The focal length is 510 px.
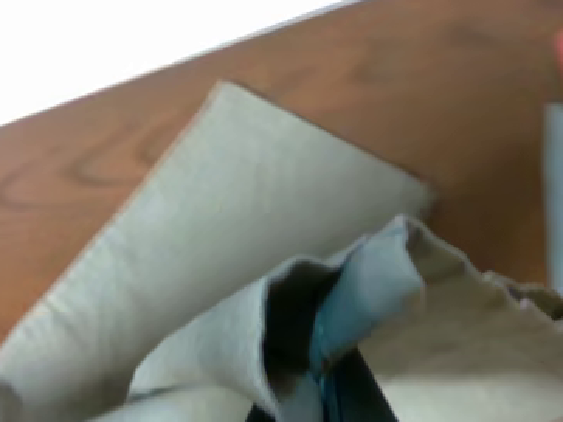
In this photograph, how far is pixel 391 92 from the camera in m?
0.434

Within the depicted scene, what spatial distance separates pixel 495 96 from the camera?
393 mm

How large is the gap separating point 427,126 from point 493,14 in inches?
4.67

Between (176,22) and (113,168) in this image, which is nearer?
(176,22)

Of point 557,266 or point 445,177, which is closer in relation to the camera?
point 557,266

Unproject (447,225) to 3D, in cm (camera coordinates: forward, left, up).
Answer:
(37.6, -12.7, -1.1)

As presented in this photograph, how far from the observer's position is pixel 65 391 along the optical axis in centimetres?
46.8

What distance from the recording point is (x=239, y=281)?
0.433 m

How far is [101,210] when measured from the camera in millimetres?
526

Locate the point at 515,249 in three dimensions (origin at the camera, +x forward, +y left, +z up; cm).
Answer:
(35.0, -16.8, -2.7)

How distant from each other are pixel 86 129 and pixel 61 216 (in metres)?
0.103

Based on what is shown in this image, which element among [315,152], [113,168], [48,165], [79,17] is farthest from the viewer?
[48,165]

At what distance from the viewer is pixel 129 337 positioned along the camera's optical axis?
18.10 inches

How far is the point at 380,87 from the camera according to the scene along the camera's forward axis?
440mm

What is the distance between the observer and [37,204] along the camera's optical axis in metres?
0.569

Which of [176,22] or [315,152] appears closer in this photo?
[315,152]

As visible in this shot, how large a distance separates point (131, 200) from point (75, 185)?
8.4 cm

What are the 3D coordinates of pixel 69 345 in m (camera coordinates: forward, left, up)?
(0.485, 0.196, -0.124)

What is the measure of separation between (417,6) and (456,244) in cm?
23.1

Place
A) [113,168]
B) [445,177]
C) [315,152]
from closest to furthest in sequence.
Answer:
[445,177] < [315,152] < [113,168]

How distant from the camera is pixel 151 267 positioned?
0.476 metres

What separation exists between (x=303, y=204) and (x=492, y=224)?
15.5cm

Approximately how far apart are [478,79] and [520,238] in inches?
5.49
